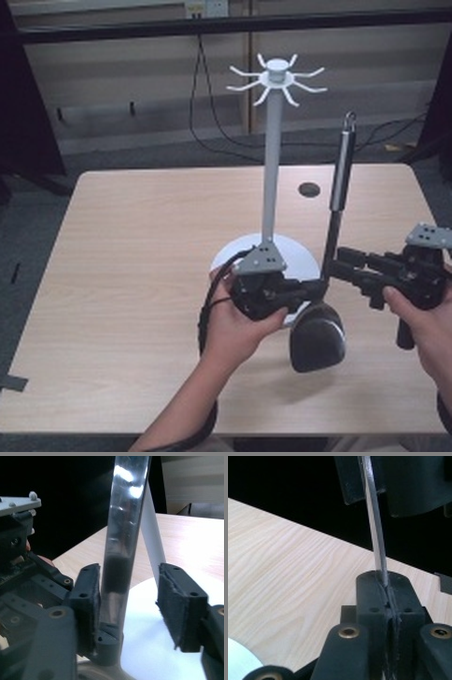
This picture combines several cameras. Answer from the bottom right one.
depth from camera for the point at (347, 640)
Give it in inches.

Approximately 2.6 in.

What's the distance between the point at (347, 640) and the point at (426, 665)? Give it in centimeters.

Estimated: 2.2 cm.

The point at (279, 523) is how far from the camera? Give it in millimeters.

Around 463 mm.

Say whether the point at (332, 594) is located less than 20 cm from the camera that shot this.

no

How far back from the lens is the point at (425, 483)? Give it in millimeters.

The point at (425, 483) sits about 75 mm away.

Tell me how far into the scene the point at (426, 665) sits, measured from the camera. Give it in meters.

About 0.066 m from the camera.

